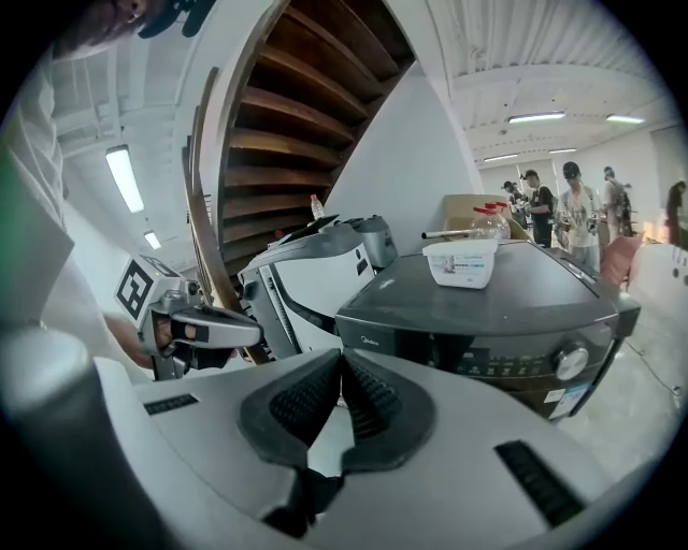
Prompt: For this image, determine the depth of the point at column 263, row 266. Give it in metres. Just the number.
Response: 0.689

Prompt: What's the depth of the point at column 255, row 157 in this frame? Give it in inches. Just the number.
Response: 36.6

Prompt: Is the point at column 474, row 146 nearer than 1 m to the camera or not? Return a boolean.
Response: False

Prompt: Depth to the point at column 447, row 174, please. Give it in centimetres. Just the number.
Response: 120.5

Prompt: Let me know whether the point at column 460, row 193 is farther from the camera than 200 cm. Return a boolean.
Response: False

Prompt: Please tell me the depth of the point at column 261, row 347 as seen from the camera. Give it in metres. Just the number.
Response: 1.434

